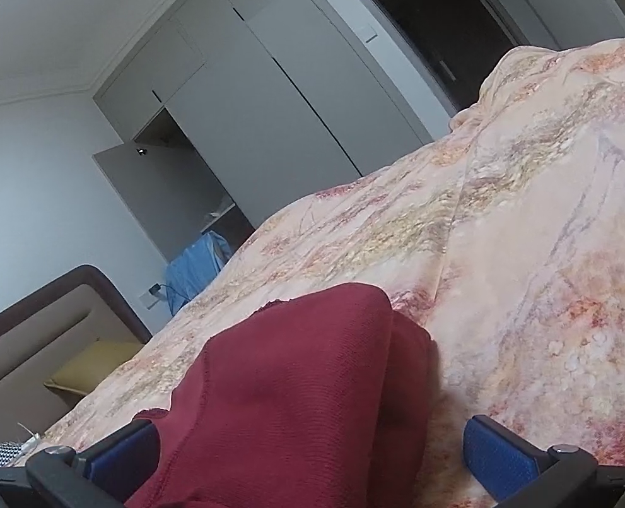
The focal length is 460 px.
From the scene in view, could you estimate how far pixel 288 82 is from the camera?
2.833 m

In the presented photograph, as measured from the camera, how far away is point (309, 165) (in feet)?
9.720

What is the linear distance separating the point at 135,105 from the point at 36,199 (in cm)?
113.4

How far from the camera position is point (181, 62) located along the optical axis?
9.881 ft

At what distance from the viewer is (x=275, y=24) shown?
273.7cm

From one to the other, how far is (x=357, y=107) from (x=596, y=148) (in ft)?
8.656

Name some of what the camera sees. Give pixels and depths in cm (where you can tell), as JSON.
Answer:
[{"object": "yellow pillow", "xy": [92, 373]}, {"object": "garment", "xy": [294, 430], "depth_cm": 12.2}, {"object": "bedspread", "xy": [622, 253], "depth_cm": 15.0}]

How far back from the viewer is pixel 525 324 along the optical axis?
0.532ft

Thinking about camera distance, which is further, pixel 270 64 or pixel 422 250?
pixel 270 64

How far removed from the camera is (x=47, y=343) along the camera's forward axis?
186.1 cm

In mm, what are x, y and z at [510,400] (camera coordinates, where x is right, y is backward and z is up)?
(61, -132, -44)

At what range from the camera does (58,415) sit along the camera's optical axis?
166.3 cm

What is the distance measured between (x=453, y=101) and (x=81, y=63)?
2751 mm

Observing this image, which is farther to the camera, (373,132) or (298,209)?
(373,132)

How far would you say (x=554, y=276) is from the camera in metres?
0.176

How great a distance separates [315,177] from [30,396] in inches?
81.67

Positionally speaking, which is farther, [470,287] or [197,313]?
[197,313]

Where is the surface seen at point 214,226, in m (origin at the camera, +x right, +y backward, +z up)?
(-0.708, -3.367, 0.203)
